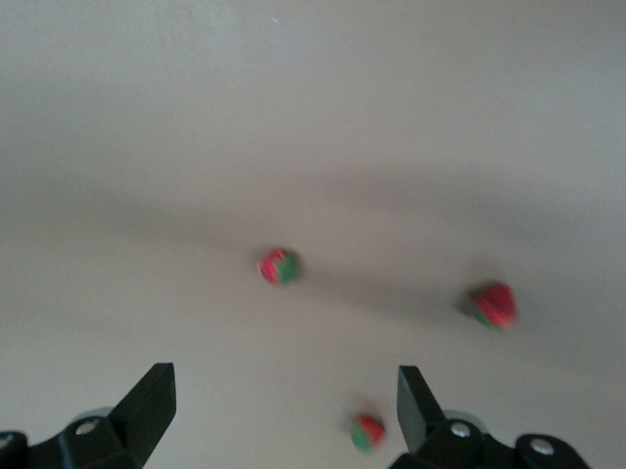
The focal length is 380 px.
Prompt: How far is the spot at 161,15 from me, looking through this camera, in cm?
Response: It's 27.9cm away.

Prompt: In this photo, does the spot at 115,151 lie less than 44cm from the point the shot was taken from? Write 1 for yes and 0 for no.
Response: 1

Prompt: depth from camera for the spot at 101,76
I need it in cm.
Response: 29.8cm from the camera.

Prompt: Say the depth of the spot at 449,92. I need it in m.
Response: Maybe 0.280m.

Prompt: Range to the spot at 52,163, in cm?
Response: Its depth is about 32.7cm.

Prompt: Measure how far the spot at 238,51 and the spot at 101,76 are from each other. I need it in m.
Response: Somewhere around 0.114m.

